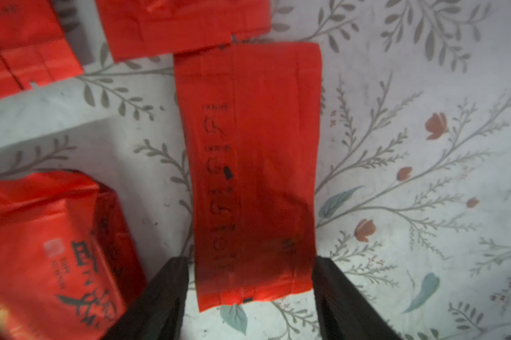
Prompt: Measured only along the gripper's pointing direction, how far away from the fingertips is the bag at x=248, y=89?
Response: approximately 1.6 centimeters

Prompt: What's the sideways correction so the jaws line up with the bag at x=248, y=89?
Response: 0.1 centimeters to the left

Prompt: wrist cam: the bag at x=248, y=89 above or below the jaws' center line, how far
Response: 6.8 centimeters up

